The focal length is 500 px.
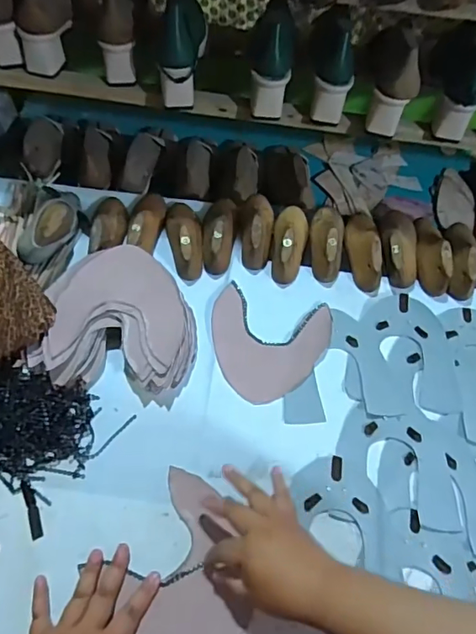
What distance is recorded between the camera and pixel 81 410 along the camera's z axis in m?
0.619

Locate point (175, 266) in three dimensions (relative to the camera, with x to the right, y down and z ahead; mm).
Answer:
(-94, -75, 748)

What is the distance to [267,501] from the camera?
0.502 meters

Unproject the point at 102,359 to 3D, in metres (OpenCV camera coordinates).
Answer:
(-0.178, 0.056, 0.650)

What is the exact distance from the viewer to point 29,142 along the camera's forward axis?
88.6 cm

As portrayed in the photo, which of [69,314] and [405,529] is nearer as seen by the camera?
[405,529]

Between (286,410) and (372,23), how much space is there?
78.0 centimetres

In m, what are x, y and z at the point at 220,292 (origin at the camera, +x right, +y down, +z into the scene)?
(-0.025, -0.036, 0.724)

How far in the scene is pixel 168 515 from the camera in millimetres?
568

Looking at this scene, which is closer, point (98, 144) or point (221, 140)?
point (98, 144)

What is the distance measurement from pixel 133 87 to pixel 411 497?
0.707m

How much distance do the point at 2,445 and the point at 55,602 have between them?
0.182 metres

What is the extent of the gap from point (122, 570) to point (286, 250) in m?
0.450

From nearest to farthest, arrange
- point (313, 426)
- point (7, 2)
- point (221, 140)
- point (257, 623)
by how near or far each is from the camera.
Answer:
point (257, 623), point (313, 426), point (7, 2), point (221, 140)

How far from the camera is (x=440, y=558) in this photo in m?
0.557

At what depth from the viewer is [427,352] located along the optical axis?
68.7cm

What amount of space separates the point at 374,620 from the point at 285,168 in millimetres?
727

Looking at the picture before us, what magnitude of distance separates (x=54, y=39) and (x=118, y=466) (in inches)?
24.74

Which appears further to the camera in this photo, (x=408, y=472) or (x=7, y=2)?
(x=7, y=2)

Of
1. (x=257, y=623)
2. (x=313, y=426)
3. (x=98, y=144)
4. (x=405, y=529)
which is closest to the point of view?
(x=257, y=623)

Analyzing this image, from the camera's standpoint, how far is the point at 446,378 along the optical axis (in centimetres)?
67.2

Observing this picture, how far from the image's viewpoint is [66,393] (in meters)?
0.618

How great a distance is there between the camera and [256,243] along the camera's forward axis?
2.362 ft
